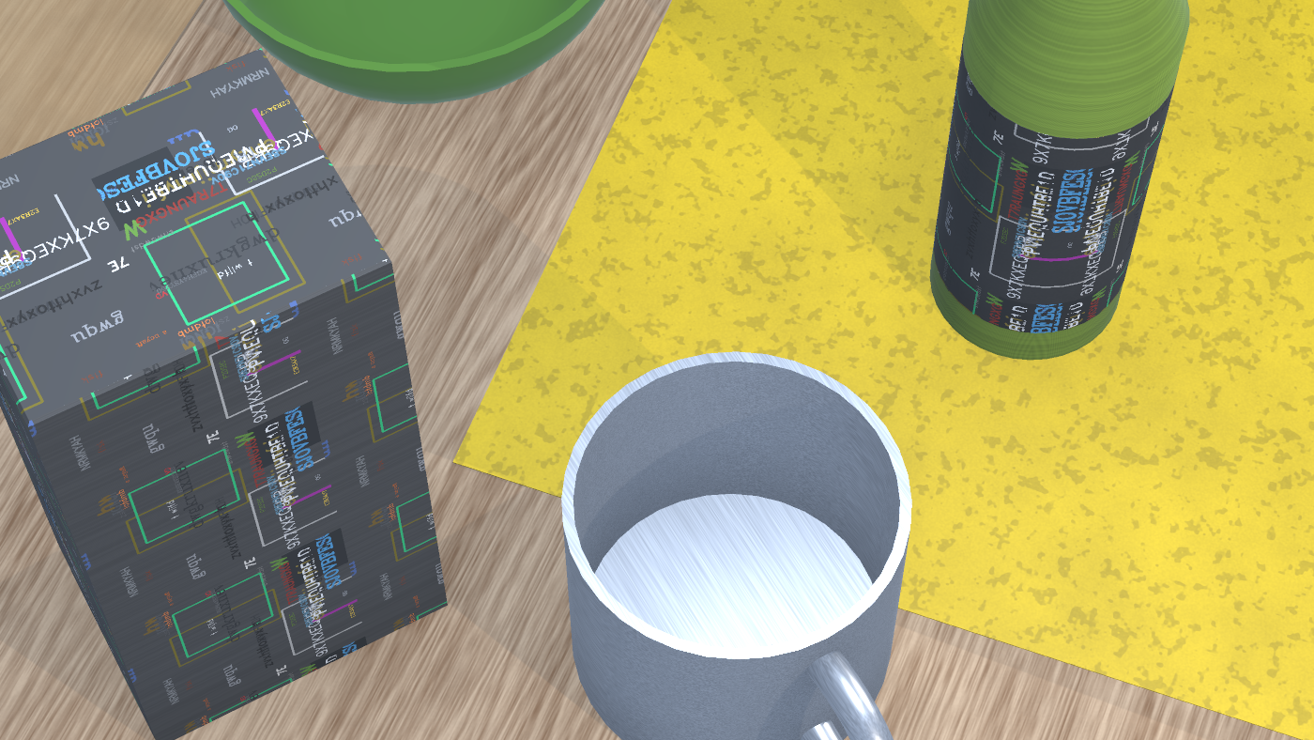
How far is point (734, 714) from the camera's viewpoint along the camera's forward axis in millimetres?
684

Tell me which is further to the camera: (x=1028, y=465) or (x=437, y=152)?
(x=437, y=152)

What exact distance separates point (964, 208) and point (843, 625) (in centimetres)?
14.5

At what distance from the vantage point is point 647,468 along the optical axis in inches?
28.94

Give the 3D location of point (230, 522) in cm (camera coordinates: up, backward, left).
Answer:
(-3.7, -65.4, 10.5)

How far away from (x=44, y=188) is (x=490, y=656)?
0.20m

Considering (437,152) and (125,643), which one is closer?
(125,643)

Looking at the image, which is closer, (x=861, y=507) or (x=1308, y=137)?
(x=861, y=507)

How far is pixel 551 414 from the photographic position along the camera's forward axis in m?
0.78

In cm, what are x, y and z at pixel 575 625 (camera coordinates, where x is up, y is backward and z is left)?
(-6.8, -70.8, 2.2)

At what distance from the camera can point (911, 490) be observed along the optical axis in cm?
76.7

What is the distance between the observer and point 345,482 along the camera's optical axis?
66.7 cm

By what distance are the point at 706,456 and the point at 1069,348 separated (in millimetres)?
122

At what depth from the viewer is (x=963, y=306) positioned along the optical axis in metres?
0.78

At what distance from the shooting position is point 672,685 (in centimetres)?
67.6

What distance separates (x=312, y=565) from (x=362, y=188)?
171 millimetres

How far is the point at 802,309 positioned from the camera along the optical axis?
0.80 meters
